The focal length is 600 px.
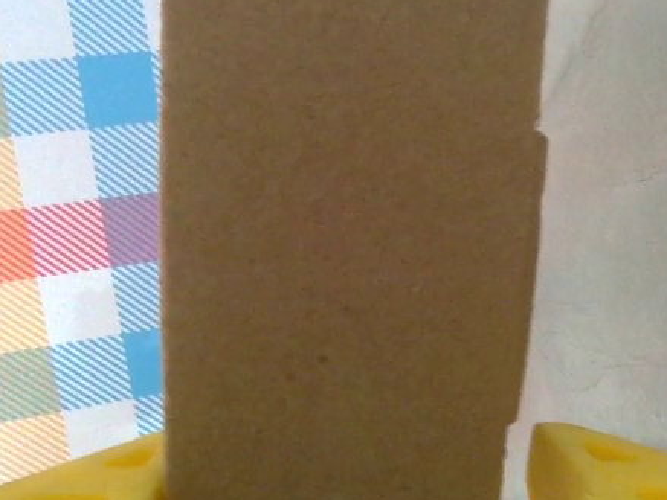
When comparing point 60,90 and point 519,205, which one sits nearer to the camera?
point 519,205

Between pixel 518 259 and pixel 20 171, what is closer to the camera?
pixel 518 259

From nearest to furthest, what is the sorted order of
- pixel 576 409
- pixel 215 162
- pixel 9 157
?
pixel 215 162
pixel 576 409
pixel 9 157

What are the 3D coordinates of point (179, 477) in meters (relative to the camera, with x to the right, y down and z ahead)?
(-0.019, 0.027, 0.074)

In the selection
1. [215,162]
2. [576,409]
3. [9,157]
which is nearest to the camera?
[215,162]

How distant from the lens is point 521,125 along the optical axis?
6.6 cm

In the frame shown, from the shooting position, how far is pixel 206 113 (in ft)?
0.215

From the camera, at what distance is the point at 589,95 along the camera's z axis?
279 mm

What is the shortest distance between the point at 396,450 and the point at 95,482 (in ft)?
0.122

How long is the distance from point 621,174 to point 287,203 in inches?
9.53

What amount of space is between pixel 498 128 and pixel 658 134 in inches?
8.25

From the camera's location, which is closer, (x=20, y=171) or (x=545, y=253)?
(x=545, y=253)

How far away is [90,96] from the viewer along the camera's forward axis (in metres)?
0.739

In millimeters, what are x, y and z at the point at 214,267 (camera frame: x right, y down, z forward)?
(-13, 2, 69)

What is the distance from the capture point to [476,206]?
0.068 meters

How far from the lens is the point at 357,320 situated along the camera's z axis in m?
0.070

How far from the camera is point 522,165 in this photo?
0.219 feet

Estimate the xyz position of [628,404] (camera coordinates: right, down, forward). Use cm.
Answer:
(14.4, 7.5, 28.8)

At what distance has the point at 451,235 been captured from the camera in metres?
0.068

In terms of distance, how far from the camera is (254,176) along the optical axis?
67 mm

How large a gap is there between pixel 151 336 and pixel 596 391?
0.601m

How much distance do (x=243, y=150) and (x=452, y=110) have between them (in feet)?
0.077

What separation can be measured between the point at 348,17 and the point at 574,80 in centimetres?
26.2
